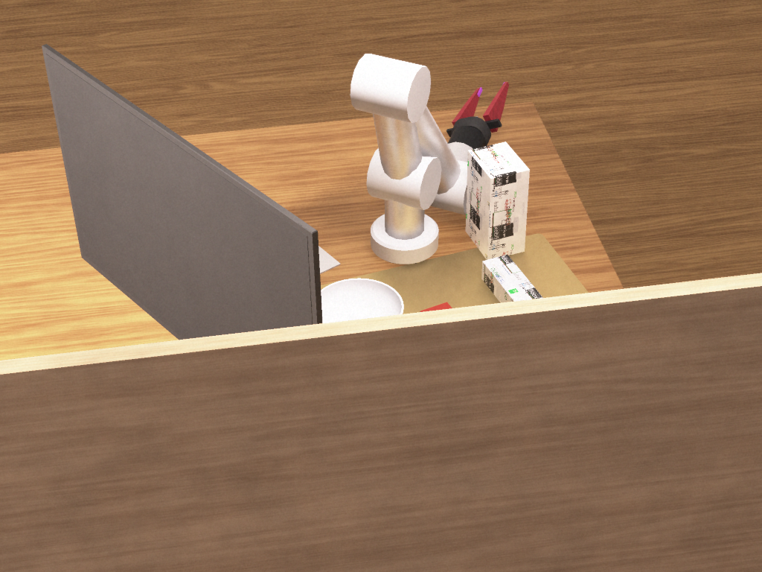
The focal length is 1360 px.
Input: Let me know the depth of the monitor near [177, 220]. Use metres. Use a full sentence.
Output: From the viewpoint of this photo, the monitor near [177, 220] is 1.75 m away.
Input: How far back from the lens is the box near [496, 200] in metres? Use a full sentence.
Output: The camera is separated from the box near [496, 200] by 2.11 m.
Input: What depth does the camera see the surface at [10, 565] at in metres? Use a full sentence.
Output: The estimated depth of the surface at [10, 565] from the camera is 1.42 m.
